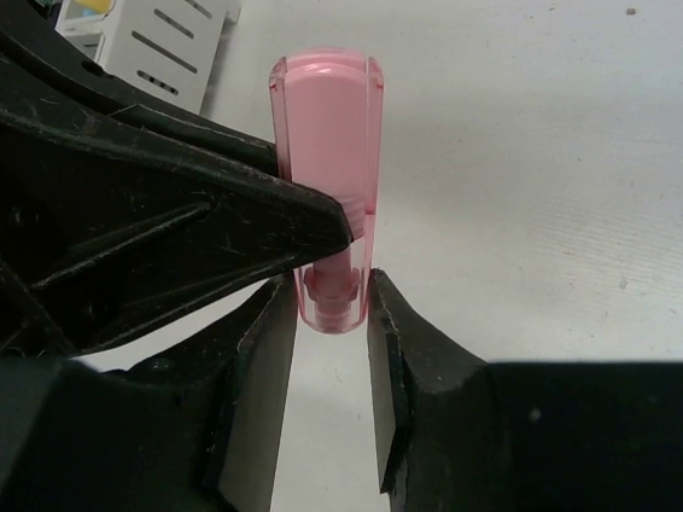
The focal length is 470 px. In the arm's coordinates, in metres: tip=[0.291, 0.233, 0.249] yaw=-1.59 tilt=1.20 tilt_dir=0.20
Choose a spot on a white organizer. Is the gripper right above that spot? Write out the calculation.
White organizer: pixel (155, 40)
Spot straight below the gripper: (332, 281)
Gap right in the picture ≈ -0.282 m
Gap up in the picture ≈ 0.268 m
Picture right, in the arm's axes = (cos(yaw), sin(yaw)) = (cos(-1.59), sin(-1.59)) = (-0.019, -1.000)
Picture up, in the arm's axes = (-sin(yaw), cos(yaw)) = (1.000, -0.019)
Move = gap right × picture right + gap up × picture up = -0.282 × (-0.019, -1.000) + 0.268 × (1.000, -0.019) = (0.273, 0.277) m
Target = tip + move = (0.291, 0.233) + (0.273, 0.277) = (0.564, 0.510) m
Distance to move = √(0.273² + 0.277²) = 0.389 m
Lined up (within 0.02 m)? 0.389 ≥ 0.02, so no
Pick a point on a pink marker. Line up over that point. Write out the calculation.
Pink marker: pixel (324, 89)
Spot straight below the gripper: (332, 281)
Gap right in the picture ≈ 0.024 m
Gap up in the picture ≈ 0.036 m
Picture right, in the arm's axes = (cos(yaw), sin(yaw)) = (cos(-1.59), sin(-1.59)) = (-0.019, -1.000)
Picture up, in the arm's axes = (-sin(yaw), cos(yaw)) = (1.000, -0.019)
Move = gap right × picture right + gap up × picture up = 0.024 × (-0.019, -1.000) + 0.036 × (1.000, -0.019) = (0.036, -0.025) m
Target = tip + move = (0.291, 0.233) + (0.036, -0.025) = (0.327, 0.208) m
Distance to move = √(0.036² + (-0.025)²) = 0.044 m
Lined up before moving (within 0.02 m)? 0.044 ≥ 0.02, so no
